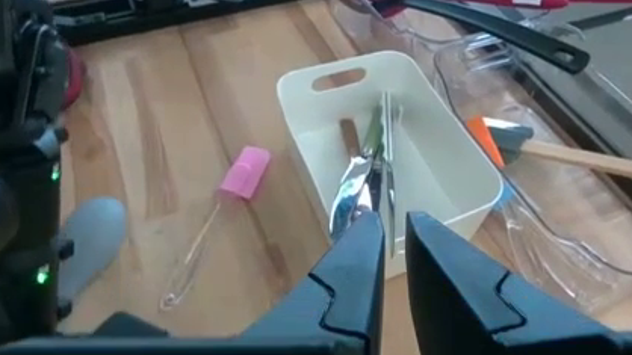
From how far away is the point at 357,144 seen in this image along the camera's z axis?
1.634ft

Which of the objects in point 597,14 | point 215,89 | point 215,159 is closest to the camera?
point 215,159

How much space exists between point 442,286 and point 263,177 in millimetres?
412

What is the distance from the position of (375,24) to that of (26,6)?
1.205 feet

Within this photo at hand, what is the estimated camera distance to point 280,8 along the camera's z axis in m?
0.66

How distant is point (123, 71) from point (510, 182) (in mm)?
445

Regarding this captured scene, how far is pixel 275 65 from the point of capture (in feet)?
1.92

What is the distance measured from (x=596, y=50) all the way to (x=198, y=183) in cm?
200.6

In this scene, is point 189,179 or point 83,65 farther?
point 83,65

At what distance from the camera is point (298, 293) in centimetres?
7.0

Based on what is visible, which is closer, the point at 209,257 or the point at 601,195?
the point at 209,257

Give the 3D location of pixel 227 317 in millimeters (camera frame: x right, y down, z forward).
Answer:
(-68, 109, 398)

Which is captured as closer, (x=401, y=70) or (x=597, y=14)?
(x=401, y=70)

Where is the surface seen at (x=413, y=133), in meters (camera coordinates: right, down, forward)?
(0.100, -0.045, 0.498)

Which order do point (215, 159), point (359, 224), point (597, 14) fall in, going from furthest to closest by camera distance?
point (597, 14) > point (215, 159) > point (359, 224)

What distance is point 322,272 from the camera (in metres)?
0.08

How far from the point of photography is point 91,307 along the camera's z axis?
0.41 metres

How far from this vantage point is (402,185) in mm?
476

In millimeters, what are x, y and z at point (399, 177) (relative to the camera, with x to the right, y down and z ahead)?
(83, 0, 481)

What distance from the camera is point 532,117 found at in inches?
20.97

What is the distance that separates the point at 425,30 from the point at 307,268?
0.37 m

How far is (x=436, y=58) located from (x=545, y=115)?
0.483ft

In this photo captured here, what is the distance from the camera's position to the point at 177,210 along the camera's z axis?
46.1cm
